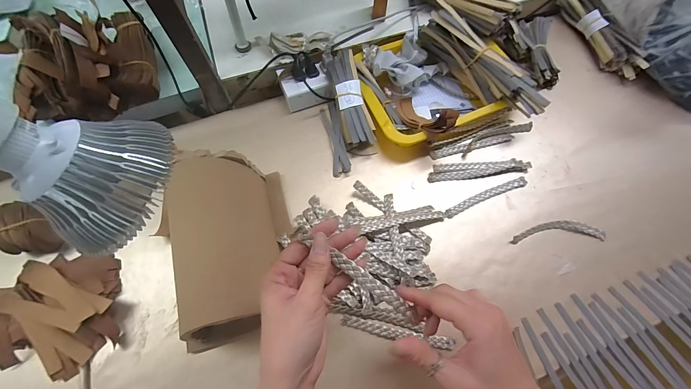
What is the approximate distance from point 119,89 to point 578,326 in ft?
2.340

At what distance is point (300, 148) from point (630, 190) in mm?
511

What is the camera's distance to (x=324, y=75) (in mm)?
501

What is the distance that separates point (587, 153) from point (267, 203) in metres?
0.500

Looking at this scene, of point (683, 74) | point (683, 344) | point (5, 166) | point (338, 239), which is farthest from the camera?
point (683, 74)

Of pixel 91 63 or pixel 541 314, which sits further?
pixel 91 63

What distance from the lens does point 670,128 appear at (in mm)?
498

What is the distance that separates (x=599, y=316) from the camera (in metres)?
0.380

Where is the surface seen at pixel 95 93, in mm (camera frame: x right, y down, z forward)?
(-355, -143, 430)

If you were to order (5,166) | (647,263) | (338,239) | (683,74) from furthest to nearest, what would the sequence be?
1. (683,74)
2. (647,263)
3. (338,239)
4. (5,166)

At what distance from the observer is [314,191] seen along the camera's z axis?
458 millimetres

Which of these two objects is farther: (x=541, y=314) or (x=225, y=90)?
(x=225, y=90)

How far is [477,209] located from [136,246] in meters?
0.489

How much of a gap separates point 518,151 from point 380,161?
21.8 centimetres

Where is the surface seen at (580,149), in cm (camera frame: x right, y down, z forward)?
(37.0, -7.1, 47.8)

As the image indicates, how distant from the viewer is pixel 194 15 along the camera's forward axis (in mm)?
555

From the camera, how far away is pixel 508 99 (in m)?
0.457

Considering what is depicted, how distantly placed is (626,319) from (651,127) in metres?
0.334

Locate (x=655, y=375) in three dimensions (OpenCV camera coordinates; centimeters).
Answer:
(36.3, 21.1, 35.4)

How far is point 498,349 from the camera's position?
232 mm

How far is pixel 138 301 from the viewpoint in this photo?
39.7 cm

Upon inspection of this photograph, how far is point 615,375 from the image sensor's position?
1.164ft

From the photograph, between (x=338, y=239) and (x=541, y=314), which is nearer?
(x=338, y=239)
